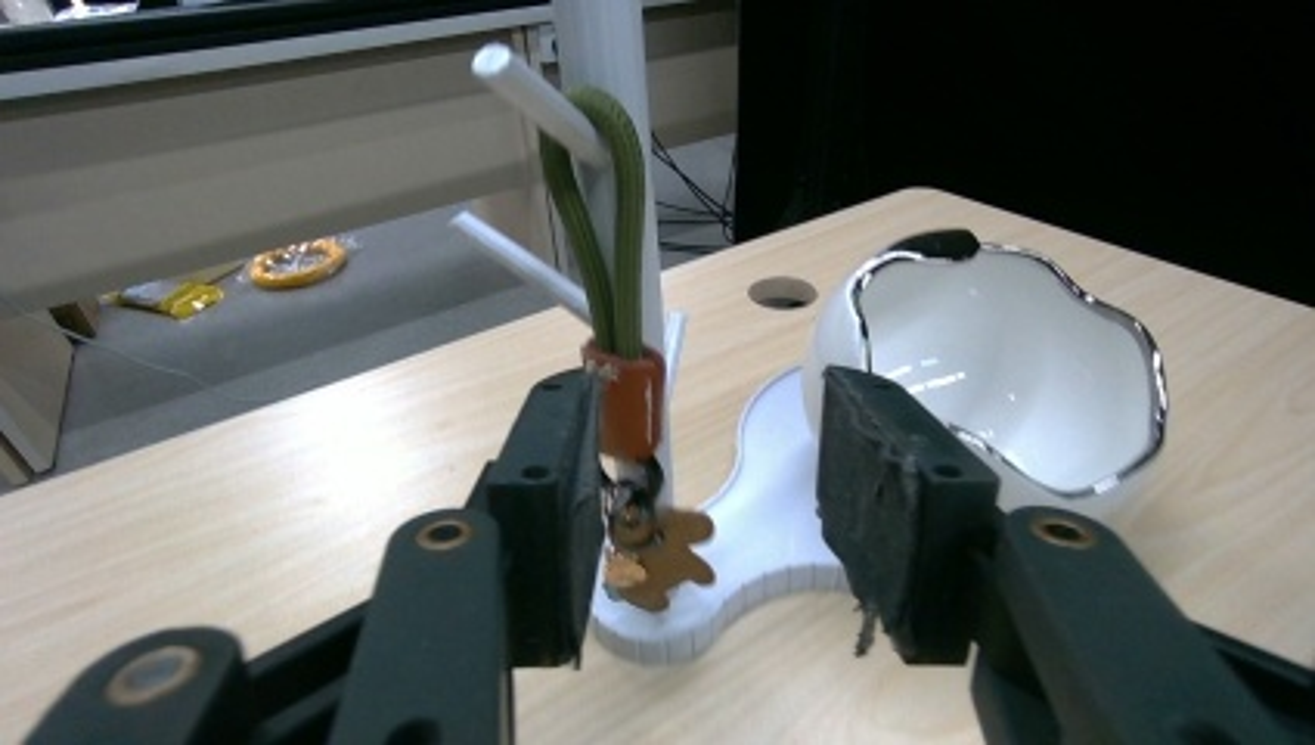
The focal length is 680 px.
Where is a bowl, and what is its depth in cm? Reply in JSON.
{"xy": [959, 318], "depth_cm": 31.6}
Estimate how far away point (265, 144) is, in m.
1.312
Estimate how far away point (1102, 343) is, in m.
0.280
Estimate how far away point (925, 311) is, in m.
0.314
